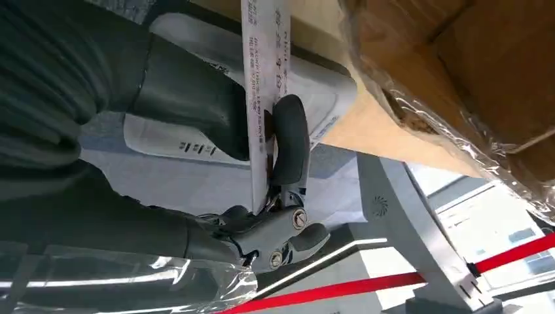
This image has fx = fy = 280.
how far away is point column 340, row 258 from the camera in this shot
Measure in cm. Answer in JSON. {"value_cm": 302}
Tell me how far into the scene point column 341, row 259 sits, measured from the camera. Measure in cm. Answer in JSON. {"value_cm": 301}
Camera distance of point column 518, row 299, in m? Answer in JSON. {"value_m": 2.66}
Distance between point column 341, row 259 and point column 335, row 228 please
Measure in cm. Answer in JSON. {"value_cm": 33}
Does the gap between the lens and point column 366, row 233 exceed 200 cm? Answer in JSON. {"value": true}
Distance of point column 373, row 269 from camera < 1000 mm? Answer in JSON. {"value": false}
